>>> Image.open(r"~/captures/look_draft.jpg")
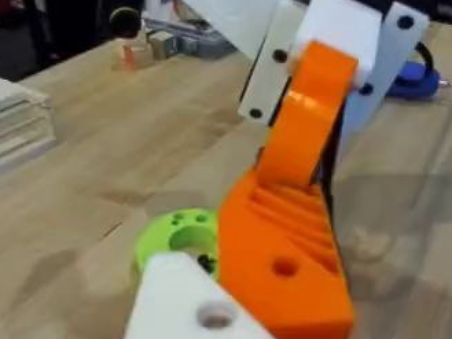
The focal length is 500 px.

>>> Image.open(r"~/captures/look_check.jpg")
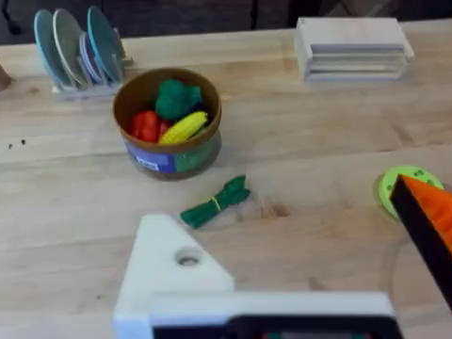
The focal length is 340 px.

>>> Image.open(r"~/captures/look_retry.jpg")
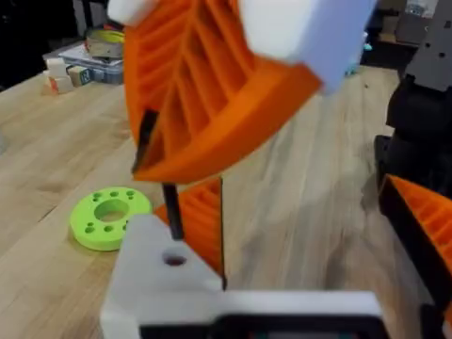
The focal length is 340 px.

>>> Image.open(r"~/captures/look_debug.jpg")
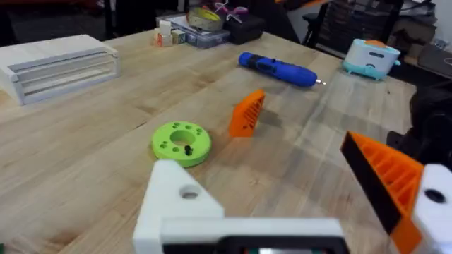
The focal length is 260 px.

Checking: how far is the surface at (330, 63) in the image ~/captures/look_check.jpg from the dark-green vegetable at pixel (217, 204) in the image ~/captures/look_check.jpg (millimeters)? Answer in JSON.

{"answer_mm": 340}

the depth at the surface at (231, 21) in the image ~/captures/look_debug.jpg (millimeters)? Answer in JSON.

{"answer_mm": 794}

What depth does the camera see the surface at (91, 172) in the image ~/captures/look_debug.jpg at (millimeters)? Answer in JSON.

{"answer_mm": 336}

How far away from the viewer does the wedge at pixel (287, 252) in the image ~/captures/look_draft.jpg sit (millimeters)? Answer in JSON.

{"answer_mm": 149}

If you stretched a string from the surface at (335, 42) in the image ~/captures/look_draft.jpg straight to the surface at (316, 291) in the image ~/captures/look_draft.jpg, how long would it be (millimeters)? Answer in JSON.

{"answer_mm": 104}

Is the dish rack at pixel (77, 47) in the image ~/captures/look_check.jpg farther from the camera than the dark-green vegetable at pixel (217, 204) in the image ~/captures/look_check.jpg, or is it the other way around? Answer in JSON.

{"answer": "dish rack"}

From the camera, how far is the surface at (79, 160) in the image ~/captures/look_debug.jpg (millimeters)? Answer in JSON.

{"answer_mm": 347}

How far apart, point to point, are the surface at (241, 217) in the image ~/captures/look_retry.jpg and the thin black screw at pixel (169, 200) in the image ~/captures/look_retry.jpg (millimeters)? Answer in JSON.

{"answer_mm": 306}

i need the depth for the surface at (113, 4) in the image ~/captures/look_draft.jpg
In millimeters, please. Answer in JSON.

{"answer_mm": 334}

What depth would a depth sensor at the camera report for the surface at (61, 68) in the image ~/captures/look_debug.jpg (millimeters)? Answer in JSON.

{"answer_mm": 454}

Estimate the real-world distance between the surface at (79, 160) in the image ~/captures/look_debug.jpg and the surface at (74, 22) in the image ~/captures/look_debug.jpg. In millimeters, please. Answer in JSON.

{"answer_mm": 3240}

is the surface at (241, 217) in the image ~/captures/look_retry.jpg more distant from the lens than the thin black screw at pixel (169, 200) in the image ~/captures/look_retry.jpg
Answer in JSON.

{"answer": true}

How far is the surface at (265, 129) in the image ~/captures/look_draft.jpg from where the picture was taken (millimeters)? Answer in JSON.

{"answer_mm": 582}

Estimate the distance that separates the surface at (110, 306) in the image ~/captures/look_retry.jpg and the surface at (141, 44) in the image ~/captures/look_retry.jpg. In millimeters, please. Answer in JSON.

{"answer_mm": 104}

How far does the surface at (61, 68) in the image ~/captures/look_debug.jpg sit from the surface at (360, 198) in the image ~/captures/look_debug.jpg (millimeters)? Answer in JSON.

{"answer_mm": 539}

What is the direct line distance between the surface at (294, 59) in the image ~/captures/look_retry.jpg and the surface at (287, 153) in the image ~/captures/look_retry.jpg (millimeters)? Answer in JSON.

{"answer_mm": 451}

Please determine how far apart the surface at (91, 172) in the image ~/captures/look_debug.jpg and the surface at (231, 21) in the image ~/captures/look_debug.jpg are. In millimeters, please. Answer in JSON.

{"answer_mm": 632}

